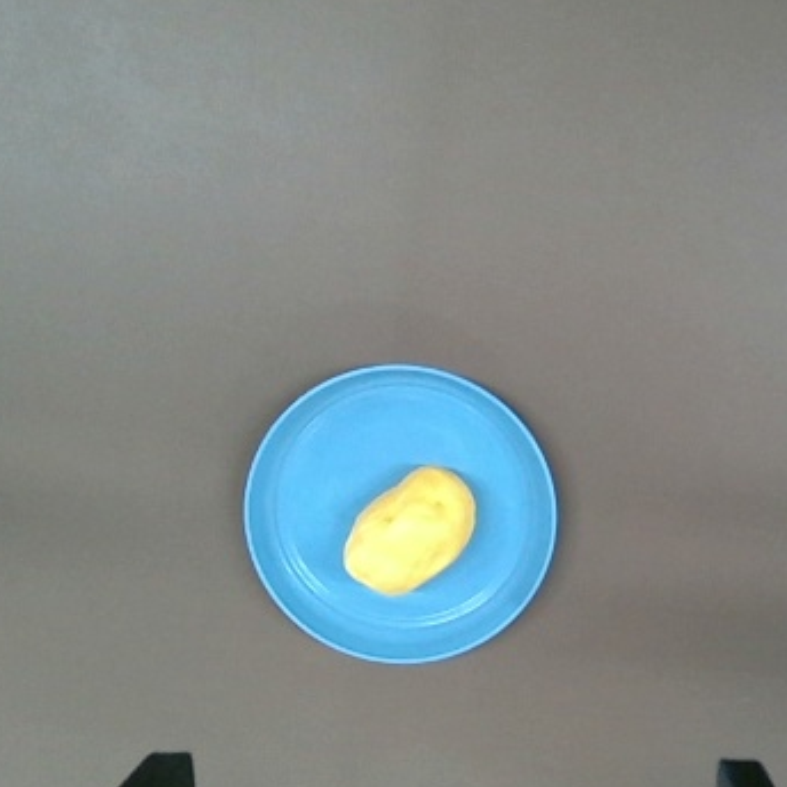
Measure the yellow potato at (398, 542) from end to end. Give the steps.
True span ≈ 9.0 cm
Endpoints: (353, 576), (469, 490)
Span in pixels = √((469 - 353)² + (576 - 490)²) = 144 px
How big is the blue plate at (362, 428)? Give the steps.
True span ≈ 20.1 cm
Endpoints: (245, 514), (557, 514)
Span in pixels = 557 - 245 = 312 px
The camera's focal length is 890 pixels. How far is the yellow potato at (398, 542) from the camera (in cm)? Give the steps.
Distance = focal length · true span / span in pixels = 890 · 9.0 / 144 = 55.6 cm
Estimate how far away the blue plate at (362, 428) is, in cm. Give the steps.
Distance = focal length · true span / span in pixels = 890 · 20.1 / 312 = 57.3 cm
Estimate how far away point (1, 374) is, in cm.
56.4
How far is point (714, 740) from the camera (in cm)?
62.8
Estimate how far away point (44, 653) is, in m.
0.607
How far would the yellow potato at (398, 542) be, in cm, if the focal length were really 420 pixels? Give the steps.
Distance = focal length · true span / span in pixels = 420 · 9.0 / 144 = 26.2 cm
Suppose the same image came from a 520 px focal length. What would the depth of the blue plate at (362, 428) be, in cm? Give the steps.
Distance = focal length · true span / span in pixels = 520 · 20.1 / 312 = 33.5 cm
